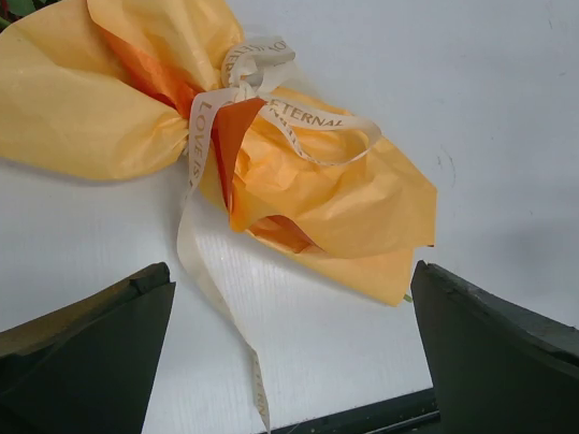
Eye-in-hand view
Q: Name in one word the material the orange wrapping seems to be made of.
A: Paper
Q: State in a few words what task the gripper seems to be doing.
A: Picking up a wrapped bouquet
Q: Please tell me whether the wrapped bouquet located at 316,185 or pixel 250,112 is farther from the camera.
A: The wrapped bouquet located at 316,185
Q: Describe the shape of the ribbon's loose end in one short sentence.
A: It is a long, narrow, gently curving strip.
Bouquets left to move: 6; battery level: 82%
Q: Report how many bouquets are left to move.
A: 6 bouquets
